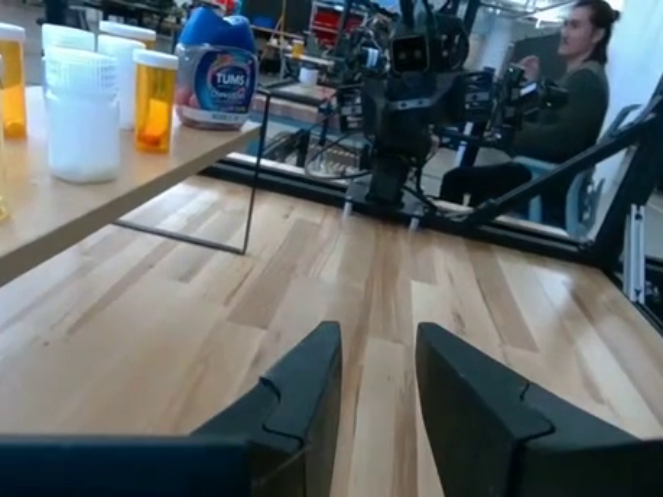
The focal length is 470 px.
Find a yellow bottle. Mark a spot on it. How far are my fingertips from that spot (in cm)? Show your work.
Where the fingertips would meet: at (387, 345), depth: about 11.0 cm
Yellow bottle: at (156, 64), depth: about 28.2 cm
Ahead = object depth - fingertip depth = 28.2 - 11.0 = 17.2 cm
Right of the fingertips: about -12.4 cm
Down from the fingertips: about -14.0 cm
Total distance = sqrt(ahead^2 + right^2 + down^2) = sqrt(17.2^2 + (-12.4)^2 + (-14.0)^2) = 25.4 cm
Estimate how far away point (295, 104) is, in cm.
178.1
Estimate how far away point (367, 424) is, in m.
0.34
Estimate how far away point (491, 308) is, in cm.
54.4
